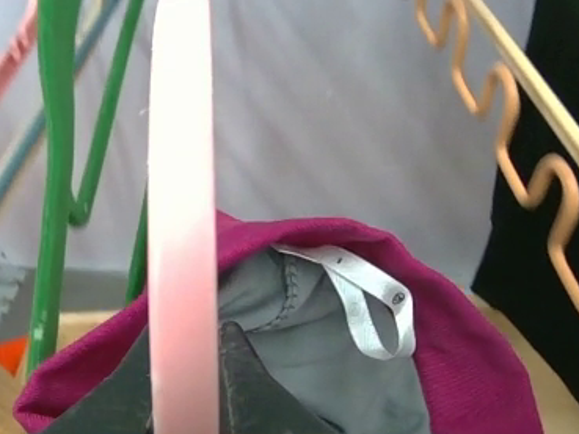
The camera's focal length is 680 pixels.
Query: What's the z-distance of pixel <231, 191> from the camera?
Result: 0.656 m
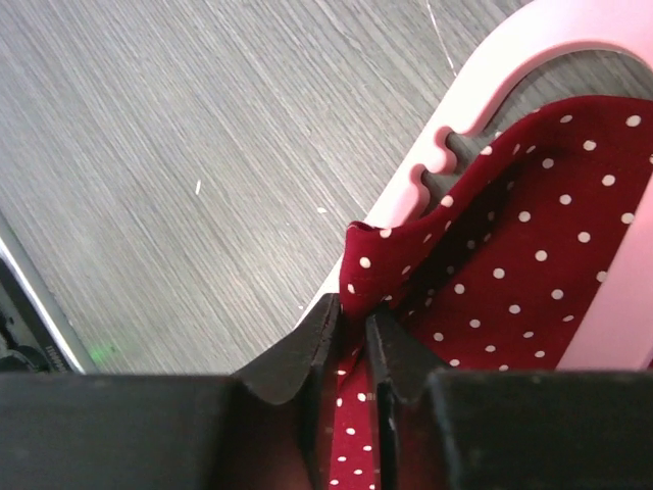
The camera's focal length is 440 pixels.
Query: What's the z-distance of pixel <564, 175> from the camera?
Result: 0.120 m
